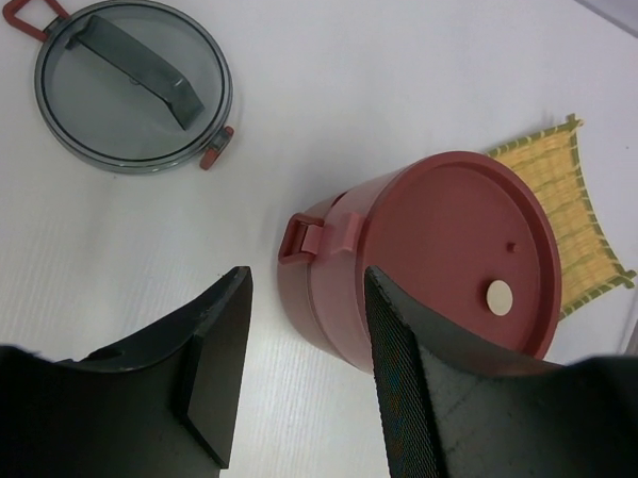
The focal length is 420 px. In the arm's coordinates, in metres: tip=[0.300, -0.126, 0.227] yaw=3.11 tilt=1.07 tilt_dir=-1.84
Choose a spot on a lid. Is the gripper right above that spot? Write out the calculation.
Lid: pixel (457, 230)
Going straight down, the gripper lands at: (207, 283)
Offset right in the image ≈ 0.118 m
Offset up in the image ≈ 0.029 m
Image right, in the arm's axes = (cos(yaw), sin(yaw)) = (cos(3.11), sin(3.11)) = (-1.000, 0.032)
Image up, in the arm's axes = (-sin(yaw), cos(yaw)) = (-0.032, -1.000)
Move = offset right × image right + offset up × image up = 0.118 × (-1.000, 0.032) + 0.029 × (-0.032, -1.000) = (-0.119, -0.025) m
Target = tip + move = (0.300, -0.126) + (-0.119, -0.025) = (0.181, -0.151) m
Length of the move = √((-0.119)² + (-0.025)²) = 0.122 m
Lined up (within 0.02 m)? 0.122 ≥ 0.02, so no
